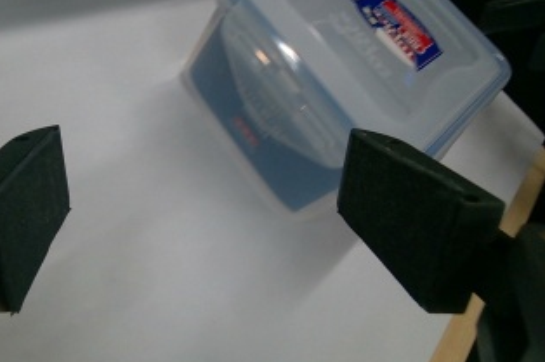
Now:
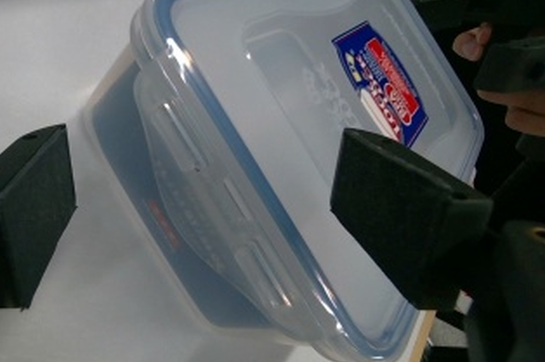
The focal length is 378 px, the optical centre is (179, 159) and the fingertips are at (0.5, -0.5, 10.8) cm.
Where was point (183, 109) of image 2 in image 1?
[252, 34]
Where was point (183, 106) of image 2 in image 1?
[252, 32]
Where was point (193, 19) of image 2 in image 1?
out of view
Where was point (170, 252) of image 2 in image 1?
[252, 152]
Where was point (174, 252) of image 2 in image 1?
[254, 151]
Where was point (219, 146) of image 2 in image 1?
[276, 49]
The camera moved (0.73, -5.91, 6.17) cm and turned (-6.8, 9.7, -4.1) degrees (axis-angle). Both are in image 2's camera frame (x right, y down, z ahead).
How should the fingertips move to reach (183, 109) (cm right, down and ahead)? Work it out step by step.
Match in image 1: (252, 34)
Lens distortion: small
Without the rotation = (252, 34) rotated by (6.8, -9.7, 4.1) degrees = (200, -11)
Disparity in y = -11 - 109 = -120 px
Pixels from centre = -11 - 159 = -170 px
Depth = (focal length * move down - pixels from centre * move ahead) / disparity = (378 * (-5.91) - (-170) * 6.17) / (-120) = (-2233.98 - (-1048.9)) / (-120) = -1185.08 / (-120) = 9.9 cm
Right of the camera = (x - centre x) * depth / focal length = (183 - 179) * 9.9 / 378 = 0.1 cm
Down from the camera = (y - centre y) * depth / focal length = (109 - 159) * 9.9 / 378 = -1.3 cm
From the fingertips = (right, down, depth) - fingertips = (0.1, -1.3, 9.9) - (0.5, -0.5, 10.8) = (-0.4, -0.8, -0.9) cm
Between the fingers? maybe
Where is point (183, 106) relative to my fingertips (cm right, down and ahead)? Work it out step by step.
Match in image 1: (252, 32)
Lens distortion: small
Without the rotation = (252, 32) rotated by (6.8, -9.7, 4.1) degrees = (200, -14)
Disparity in y = -14 - 106 = -120 px
Pixels from centre = -14 - 159 = -173 px
Depth = (focal length * move down - pixels from centre * move ahead) / disparity = (378 * (-5.91) - (-173) * 6.17) / (-120) = (-2233.98 - (-1067.41)) / (-120) = -1166.57 / (-120) = 9.7 cm
Right of the camera = (x - centre x) * depth / focal length = (183 - 179) * 9.7 / 378 = 0.1 cm
Down from the camera = (y - centre y) * depth / focal length = (106 - 159) * 9.7 / 378 = -1.4 cm
From the fingertips = (right, down, depth) - fingertips = (0.1, -1.4, 9.7) - (0.5, -0.5, 10.8) = (-0.4, -0.9, -1.1) cm
Between the fingers? maybe
